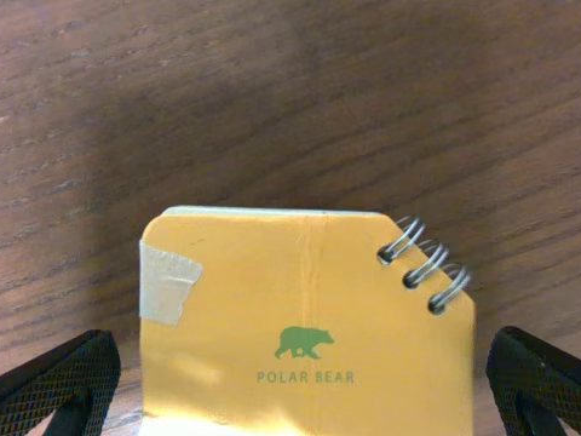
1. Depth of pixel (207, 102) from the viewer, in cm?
~10.9 centimeters
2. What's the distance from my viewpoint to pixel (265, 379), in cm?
~9.2 centimeters
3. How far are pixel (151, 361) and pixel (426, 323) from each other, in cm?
~6.6 centimeters
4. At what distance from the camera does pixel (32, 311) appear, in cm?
~11.0 centimeters
